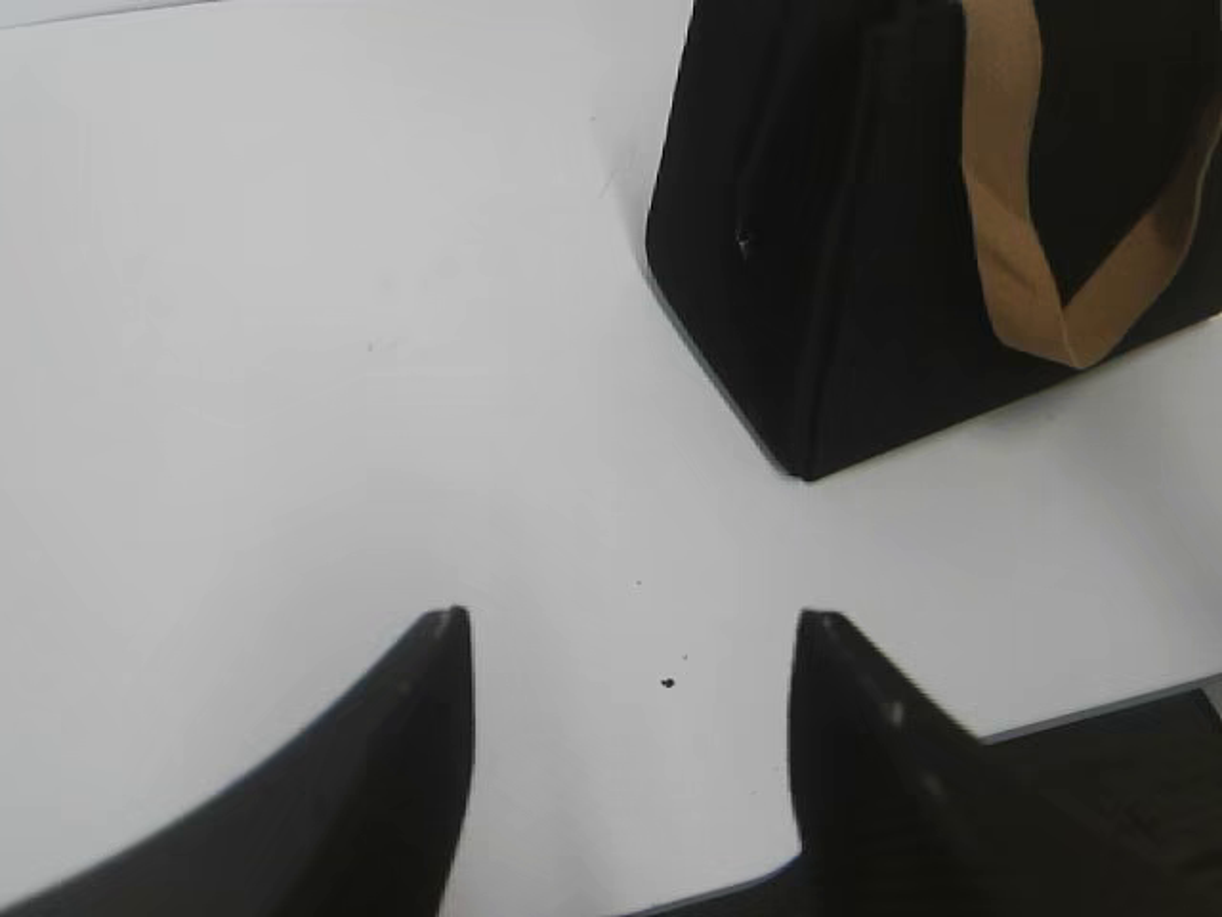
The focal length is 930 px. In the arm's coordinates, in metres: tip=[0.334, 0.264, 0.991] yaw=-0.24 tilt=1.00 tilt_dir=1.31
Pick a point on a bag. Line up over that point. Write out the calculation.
Bag: at (816, 228)
Going straight down, the gripper lands: below the image
Gap right in the image ≈ 0.068 m
Gap up in the image ≈ 0.201 m
Image right, in the arm's axes = (cos(yaw), sin(yaw)) = (cos(-0.24), sin(-0.24)) = (0.971, -0.238)
Image up, in the arm's axes = (-sin(yaw), cos(yaw)) = (0.238, 0.971)
Move = gap right × image right + gap up × image up = 0.068 × (0.971, -0.238) + 0.201 × (0.238, 0.971) = (0.114, 0.179) m
New position = tip + move = (0.334, 0.264) + (0.114, 0.179) = (0.448, 0.443) m
Distance to move = √(0.114² + 0.179²) = 0.212 m
Lined up before the move (within 0.02 m)? 0.212 ≥ 0.02, so no
